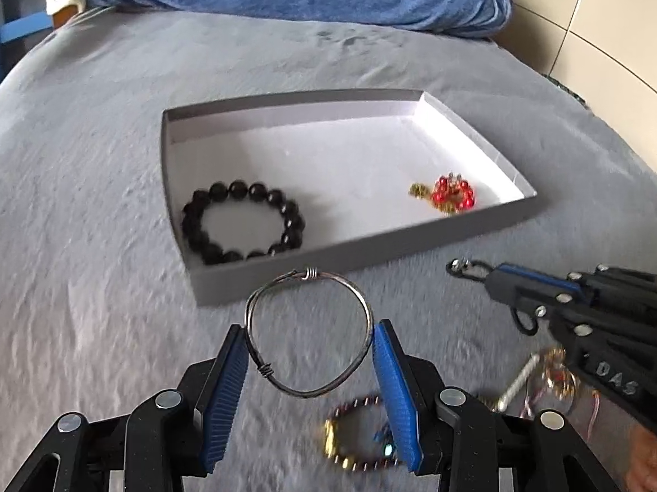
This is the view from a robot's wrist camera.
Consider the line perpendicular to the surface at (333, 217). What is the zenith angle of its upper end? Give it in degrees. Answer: 0
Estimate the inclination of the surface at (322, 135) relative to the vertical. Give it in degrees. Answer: 88
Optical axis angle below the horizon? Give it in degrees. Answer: 48
